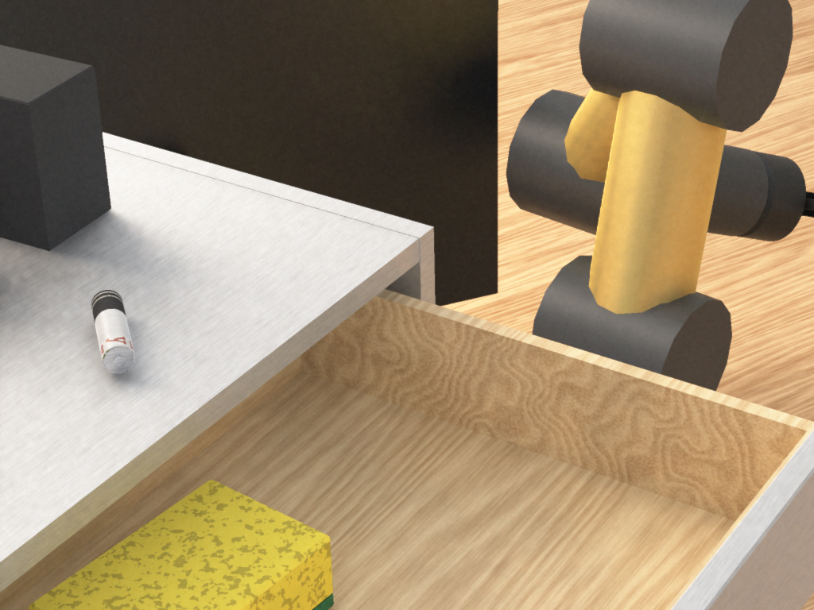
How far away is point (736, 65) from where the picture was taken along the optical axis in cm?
122.9

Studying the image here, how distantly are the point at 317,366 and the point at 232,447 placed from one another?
73 mm

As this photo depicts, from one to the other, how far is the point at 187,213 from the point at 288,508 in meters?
0.17

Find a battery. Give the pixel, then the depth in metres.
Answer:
(113,332), 0.812 metres

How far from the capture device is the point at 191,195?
37.47 inches

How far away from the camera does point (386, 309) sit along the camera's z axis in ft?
3.01

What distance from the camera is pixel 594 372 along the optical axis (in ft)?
2.83

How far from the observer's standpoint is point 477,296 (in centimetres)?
160.9

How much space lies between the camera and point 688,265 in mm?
1304

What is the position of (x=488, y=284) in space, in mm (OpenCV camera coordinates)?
(70, -18, 1607)

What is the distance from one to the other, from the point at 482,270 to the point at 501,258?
259 millimetres

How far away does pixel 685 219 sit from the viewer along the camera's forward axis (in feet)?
4.22

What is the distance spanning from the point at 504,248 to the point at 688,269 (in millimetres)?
577

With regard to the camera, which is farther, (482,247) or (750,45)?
(482,247)

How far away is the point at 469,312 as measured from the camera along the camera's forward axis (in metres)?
1.77

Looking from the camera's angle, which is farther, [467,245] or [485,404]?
[467,245]

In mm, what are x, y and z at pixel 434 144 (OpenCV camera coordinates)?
(22, -131, 1518)

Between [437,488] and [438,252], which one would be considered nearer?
[437,488]
